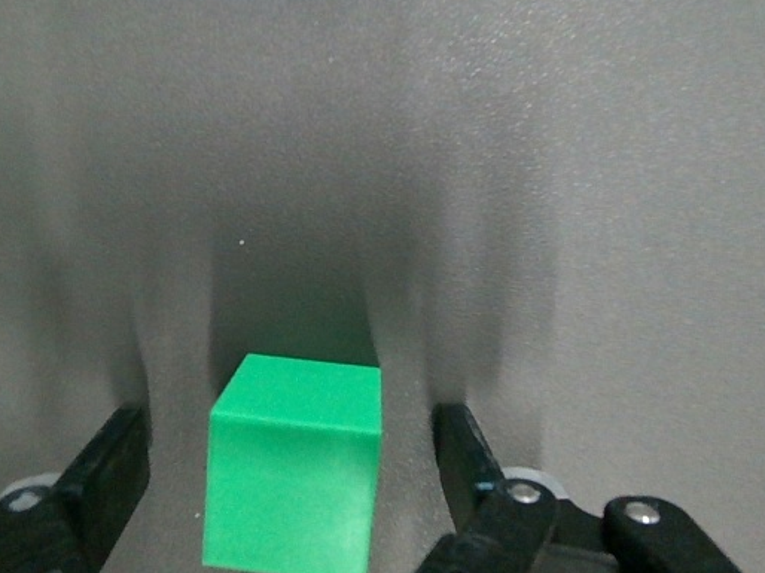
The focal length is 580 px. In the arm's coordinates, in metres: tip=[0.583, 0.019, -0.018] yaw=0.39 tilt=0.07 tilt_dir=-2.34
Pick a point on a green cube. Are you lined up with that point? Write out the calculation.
Green cube: pixel (298, 479)
Spot straight below the gripper: (294, 452)
Offset right in the picture ≈ 0.007 m
Offset up in the picture ≈ 0.018 m (as if seen from straight overhead; perspective puts the point's pixel below the landing spot)
Picture right, in the arm's axes = (cos(yaw), sin(yaw)) = (cos(0.39), sin(0.39)) = (0.925, 0.380)
Picture up, in the arm's axes = (-sin(yaw), cos(yaw)) = (-0.380, 0.925)
Move = offset right × picture right + offset up × picture up = 0.007 × (0.925, 0.380) + 0.018 × (-0.380, 0.925) = (0.000, 0.019) m
Target = tip + move = (0.583, 0.019) + (0.000, 0.019) = (0.583, 0.038) m
Distance to move = √(0.000² + 0.019²) = 0.019 m
Lined up (within 0.02 m)? 0.019 < 0.02, so yes
